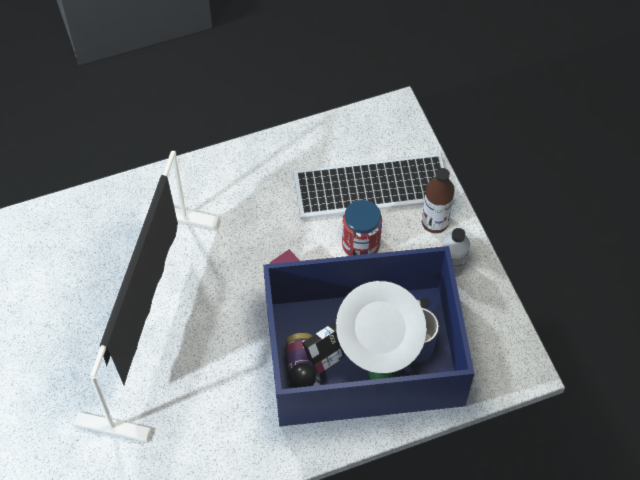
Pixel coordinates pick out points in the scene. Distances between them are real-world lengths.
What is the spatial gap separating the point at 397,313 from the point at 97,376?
66.3 centimetres

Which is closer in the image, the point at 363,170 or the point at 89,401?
the point at 89,401

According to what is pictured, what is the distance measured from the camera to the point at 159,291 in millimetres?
2725

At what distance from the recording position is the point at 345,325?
8.284ft

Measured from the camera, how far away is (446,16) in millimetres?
4140

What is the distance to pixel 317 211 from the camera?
2817 mm

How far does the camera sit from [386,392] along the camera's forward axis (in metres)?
2.469

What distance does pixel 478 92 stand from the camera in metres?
3.975

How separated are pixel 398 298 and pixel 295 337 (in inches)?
9.34

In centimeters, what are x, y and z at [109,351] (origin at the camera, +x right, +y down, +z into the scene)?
(-41.4, 21.9, 238.0)

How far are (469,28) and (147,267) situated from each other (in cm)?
195.9

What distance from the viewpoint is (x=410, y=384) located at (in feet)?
8.033

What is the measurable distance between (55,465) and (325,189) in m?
0.879

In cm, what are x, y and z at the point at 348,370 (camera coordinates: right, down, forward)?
(6.2, 28.3, 262.4)

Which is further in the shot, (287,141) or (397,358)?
(287,141)

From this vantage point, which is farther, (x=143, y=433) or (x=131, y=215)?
(x=131, y=215)

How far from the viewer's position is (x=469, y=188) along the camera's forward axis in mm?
3784
